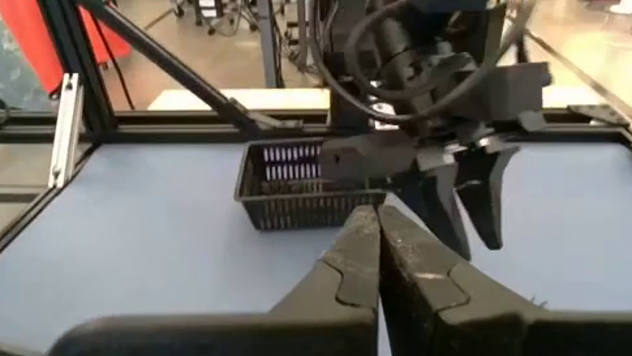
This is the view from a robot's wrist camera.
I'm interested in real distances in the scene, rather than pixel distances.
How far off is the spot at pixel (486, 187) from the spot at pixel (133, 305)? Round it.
31 centimeters
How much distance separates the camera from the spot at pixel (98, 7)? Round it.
51 centimeters
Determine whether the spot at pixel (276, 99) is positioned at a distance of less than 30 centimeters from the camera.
No
